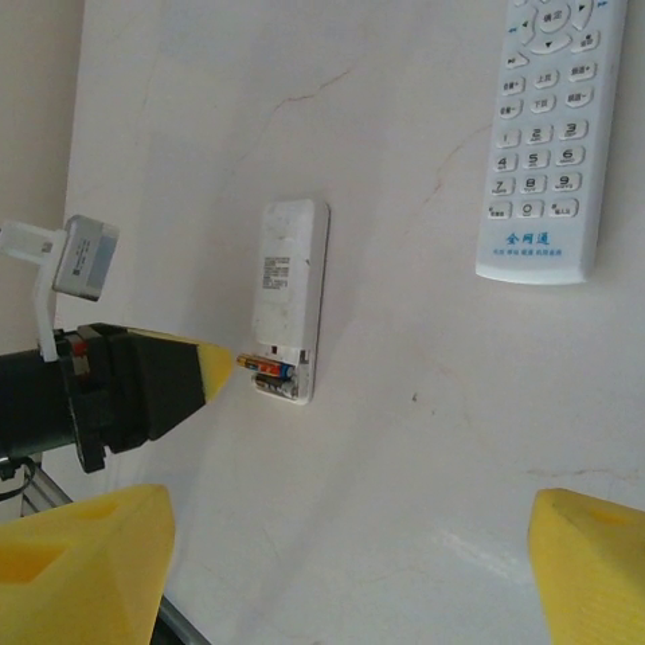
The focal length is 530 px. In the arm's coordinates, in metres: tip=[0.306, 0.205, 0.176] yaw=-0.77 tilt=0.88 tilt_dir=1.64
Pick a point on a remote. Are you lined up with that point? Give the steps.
Remote: at (289, 289)
Where the gripper would land, going straight down: (620, 428)
Error right in the picture ≈ -0.183 m
Error up in the picture ≈ 0.071 m
Picture right, in the arm's axes = (cos(yaw), sin(yaw)) = (cos(-0.77), sin(-0.77)) = (0.718, -0.696)
Picture up, in the arm's axes = (-sin(yaw), cos(yaw)) = (0.696, 0.718)
Move = error right × picture right + error up × picture up = -0.183 × (0.718, -0.696) + 0.071 × (0.696, 0.718) = (-0.082, 0.178) m
Goal = tip + move = (0.306, 0.205) + (-0.082, 0.178) = (0.224, 0.383) m
Length of the move = √((-0.082)² + 0.178²) = 0.196 m
Lined up (within 0.02 m)? 0.196 ≥ 0.02, so no
